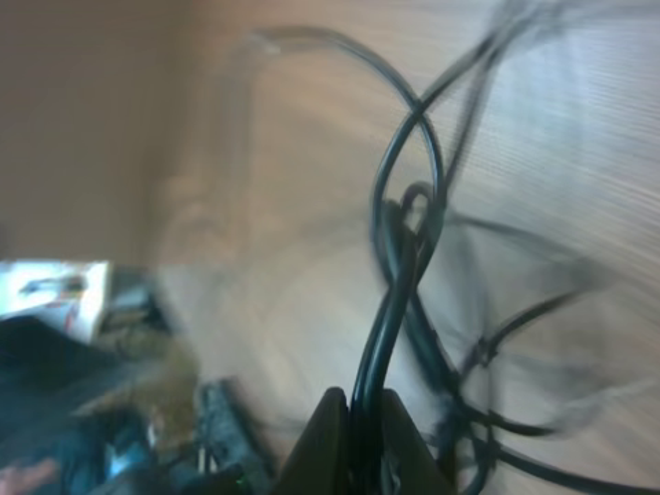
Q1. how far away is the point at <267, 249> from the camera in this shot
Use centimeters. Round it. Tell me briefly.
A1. Estimated at 50 cm.

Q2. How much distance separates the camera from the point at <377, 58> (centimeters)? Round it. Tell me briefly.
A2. Somewhere near 35 cm.

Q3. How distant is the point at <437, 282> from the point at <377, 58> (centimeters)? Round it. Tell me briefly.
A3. roughly 18 cm

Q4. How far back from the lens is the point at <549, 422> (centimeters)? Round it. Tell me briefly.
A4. 23 cm, roughly.

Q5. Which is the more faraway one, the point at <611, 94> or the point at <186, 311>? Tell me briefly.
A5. the point at <186, 311>

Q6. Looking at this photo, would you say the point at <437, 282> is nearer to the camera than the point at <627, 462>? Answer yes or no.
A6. No

